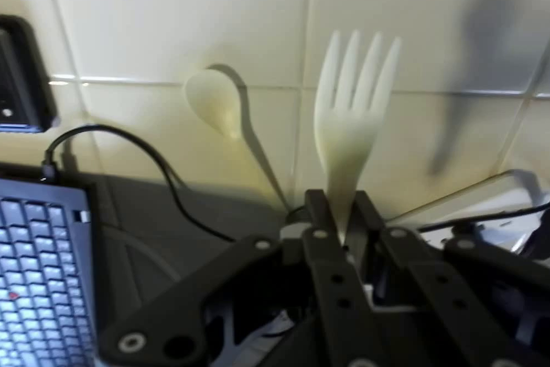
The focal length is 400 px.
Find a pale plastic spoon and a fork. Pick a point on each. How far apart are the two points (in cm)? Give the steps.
Pale plastic spoon: at (210, 91), depth ~ 27.3 cm
Fork: at (348, 114), depth ~ 16.2 cm
Difference in the image plane ~ 7.6 cm
Depth difference = 27.3 - 16.2 = 11.1 cm
Distance = sqrt(difference in the image plane**2 + depth difference**2) = sqrt(7.6**2 + 11.1**2) = 13.5 cm
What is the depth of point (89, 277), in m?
0.376
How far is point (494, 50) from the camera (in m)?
0.256
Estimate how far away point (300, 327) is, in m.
0.091
